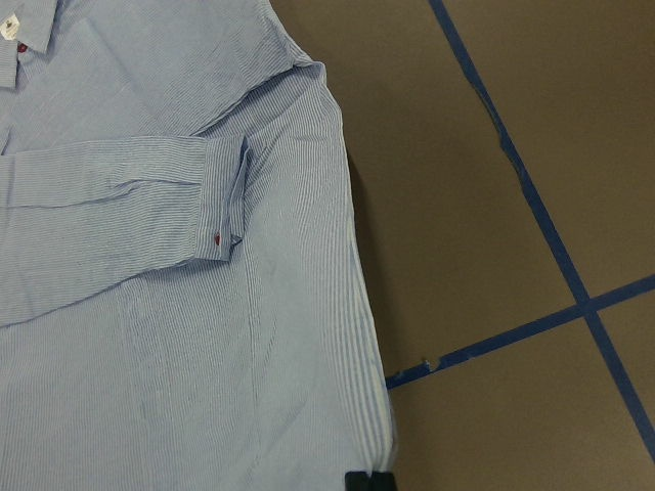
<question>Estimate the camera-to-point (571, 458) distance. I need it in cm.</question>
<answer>The depth is 35.5 cm.</answer>
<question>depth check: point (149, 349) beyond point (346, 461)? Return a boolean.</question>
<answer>true</answer>
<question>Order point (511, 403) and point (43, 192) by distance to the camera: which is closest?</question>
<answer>The nearer one is point (511, 403).</answer>
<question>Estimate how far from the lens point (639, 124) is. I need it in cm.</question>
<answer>I'd estimate 35.5 cm.</answer>
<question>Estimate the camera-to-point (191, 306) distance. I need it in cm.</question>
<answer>I'd estimate 40.6 cm.</answer>
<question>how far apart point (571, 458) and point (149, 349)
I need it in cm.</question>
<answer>35.1 cm</answer>
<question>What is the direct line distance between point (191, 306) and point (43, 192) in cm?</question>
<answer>~21.4 cm</answer>
